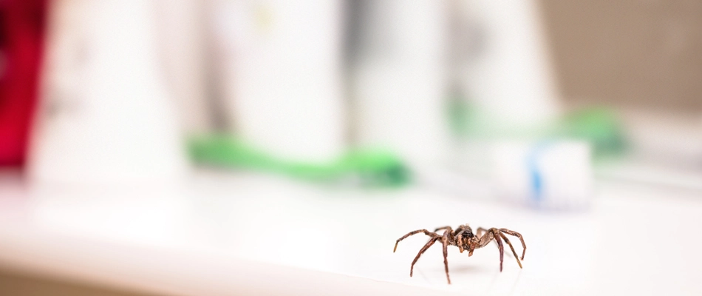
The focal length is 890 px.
Input: Depth to the brown spider located at (466,242), please.
Output: around 7.1 inches
Input: How far away from the viewer does the point at (519,40) sit?
Output: around 10.2 inches
Input: Where along the depth axis is the point at (564,52), counting from the camera?
Output: around 10.3 inches
Input: How far back from the lens is the point at (488,46)?
Output: around 10.4 inches
Input: For this image, determine the depth of the point at (102,39).
Output: around 10.0 inches
